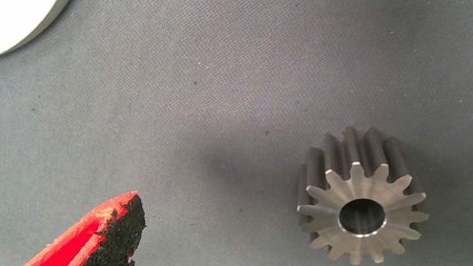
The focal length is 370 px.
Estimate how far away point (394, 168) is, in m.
0.117
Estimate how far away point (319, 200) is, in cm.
11.6
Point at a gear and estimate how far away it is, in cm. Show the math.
Position in the image: (358, 211)
Opposite edges: (325, 139), (383, 250)
Size in pixels = √((383 − 325)² + (250 − 139)²) = 125 px
Actual size ≈ 4.2 cm
Depth = focal length × actual size / size in pixels = 370 × 4.2 / 125 = 12.4 cm
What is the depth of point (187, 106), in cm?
13.2
